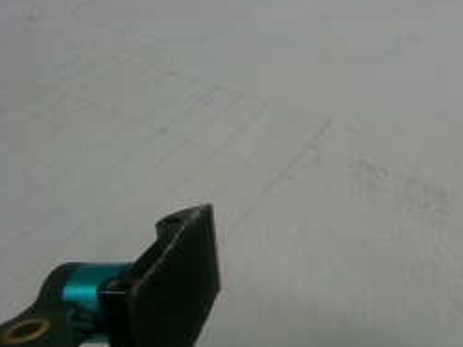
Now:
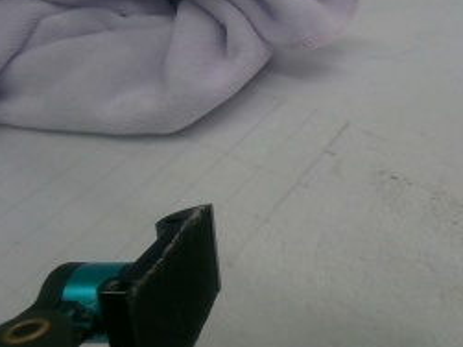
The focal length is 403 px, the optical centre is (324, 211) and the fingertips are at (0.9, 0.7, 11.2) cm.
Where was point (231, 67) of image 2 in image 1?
[219, 72]
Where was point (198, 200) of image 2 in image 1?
[190, 193]
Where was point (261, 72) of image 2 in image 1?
[248, 77]
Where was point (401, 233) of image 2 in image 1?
[376, 217]
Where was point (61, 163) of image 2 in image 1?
[63, 163]
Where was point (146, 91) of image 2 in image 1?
[140, 95]
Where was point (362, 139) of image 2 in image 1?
[343, 134]
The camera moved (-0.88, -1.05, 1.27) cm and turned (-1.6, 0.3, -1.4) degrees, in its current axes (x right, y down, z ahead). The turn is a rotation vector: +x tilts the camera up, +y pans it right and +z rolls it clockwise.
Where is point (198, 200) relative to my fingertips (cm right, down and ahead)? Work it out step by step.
Match in image 1: (190, 193)
Lens distortion: small
Corrected for the turn = (190, 193) rotated by (1.6, -0.3, 1.4) degrees = (188, 178)
Parallax in y = 178 - 200 = -22 px
Pixels from centre = 178 - 211 = -33 px
Depth = (focal length * move down - pixels from centre * move ahead) / parallax = (403 * (-1.05) - (-33) * 1.27) / (-22) = (-423.15 - (-41.91)) / (-22) = -381.24 / (-22) = 17.3 cm
Right of the camera = (x - centre x) * depth / focal length = (198 - 324) * 17.3 / 403 = -5.4 cm
Down from the camera = (y - centre y) * depth / focal length = (200 - 211) * 17.3 / 403 = -0.5 cm
Offset = (right, down, depth) - fingertips = (-5.4, -0.5, 17.3) - (0.9, 0.7, 11.2) = (-6.3, -1.2, 6.1) cm
Between the fingers? no
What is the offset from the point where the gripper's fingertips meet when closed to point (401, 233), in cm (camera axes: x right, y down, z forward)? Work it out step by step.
Match in image 1: (376, 217)
Lens distortion: small
Corrected for the turn = (376, 217) rotated by (1.6, -0.3, 1.4) degrees = (374, 207)
Parallax in x = 374 - 401 = -27 px
Pixels from centre = 374 - 324 = 50 px
Depth = (focal length * move right - pixels from centre * move ahead) / parallax = (403 * (-0.88) - 50 * 1.27) / (-27) = (-354.64 - 63.5) / (-27) = -418.14 / (-27) = 15.5 cm
Right of the camera = (x - centre x) * depth / focal length = (401 - 324) * 15.5 / 403 = 3.0 cm
Down from the camera = (y - centre y) * depth / focal length = (233 - 211) * 15.5 / 403 = 0.8 cm
Offset = (right, down, depth) - fingertips = (3.0, 0.8, 15.5) - (0.9, 0.7, 11.2) = (2.1, 0.1, 4.3) cm
Between the fingers? no
